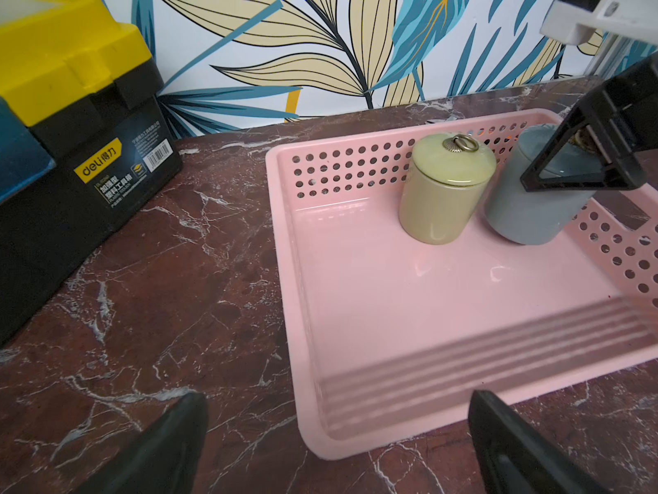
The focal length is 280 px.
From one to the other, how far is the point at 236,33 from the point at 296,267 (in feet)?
1.19

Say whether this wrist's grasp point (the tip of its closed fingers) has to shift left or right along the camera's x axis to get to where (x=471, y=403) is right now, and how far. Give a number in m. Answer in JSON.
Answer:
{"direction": "right", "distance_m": 0.046}

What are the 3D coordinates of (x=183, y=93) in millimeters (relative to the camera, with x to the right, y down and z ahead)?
(-222, -221, 430)

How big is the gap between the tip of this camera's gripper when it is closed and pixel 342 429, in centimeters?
14.3

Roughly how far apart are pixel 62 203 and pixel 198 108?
251 mm

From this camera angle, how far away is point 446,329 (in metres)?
0.26

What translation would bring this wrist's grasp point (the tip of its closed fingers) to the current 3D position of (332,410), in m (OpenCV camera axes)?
(0.000, 0.071, 0.125)

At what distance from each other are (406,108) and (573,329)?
40.0cm

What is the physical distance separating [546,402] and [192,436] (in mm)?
267

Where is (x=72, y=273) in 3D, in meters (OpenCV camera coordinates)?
(-0.273, 0.026, 0.303)

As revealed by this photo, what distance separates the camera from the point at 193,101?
44.2 cm

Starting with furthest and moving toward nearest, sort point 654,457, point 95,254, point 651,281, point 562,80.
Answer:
point 562,80 > point 95,254 > point 651,281 > point 654,457

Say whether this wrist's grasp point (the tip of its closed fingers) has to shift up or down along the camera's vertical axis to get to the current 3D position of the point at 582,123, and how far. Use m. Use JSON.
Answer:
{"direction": "up", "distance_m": 0.130}

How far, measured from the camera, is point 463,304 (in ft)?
0.89

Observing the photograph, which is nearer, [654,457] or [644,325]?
[654,457]

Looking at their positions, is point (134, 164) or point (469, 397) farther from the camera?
point (134, 164)

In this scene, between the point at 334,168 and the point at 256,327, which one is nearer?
the point at 256,327

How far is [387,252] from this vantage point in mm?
306

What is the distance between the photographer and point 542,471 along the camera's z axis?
0.203 ft

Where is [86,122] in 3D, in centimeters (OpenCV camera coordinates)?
(-22.3, -10.7, 26.1)

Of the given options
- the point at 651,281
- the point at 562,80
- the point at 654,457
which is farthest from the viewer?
the point at 562,80

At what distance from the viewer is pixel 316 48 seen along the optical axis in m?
0.44

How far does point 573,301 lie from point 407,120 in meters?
0.34

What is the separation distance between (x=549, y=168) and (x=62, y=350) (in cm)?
45.7

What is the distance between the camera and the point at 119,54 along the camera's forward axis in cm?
27.2

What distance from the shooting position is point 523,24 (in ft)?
1.63

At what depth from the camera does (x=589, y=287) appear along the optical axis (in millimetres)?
277
